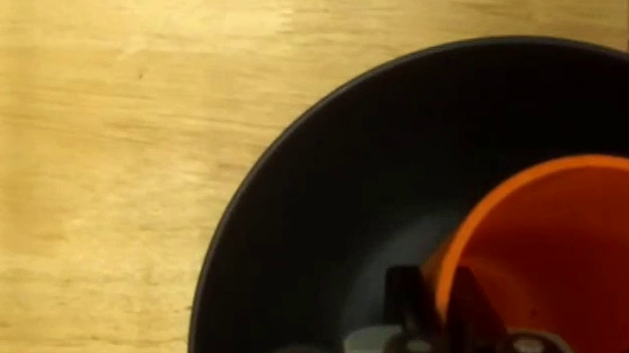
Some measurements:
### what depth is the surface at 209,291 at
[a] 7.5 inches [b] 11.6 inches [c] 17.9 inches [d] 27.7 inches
a

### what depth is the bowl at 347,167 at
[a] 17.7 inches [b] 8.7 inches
b

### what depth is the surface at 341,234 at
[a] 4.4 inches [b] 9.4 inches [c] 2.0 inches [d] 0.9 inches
b

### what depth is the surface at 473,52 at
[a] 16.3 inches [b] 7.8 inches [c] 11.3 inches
b

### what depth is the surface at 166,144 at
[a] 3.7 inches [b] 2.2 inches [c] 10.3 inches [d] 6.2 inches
c

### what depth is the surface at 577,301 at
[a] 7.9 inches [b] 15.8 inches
a

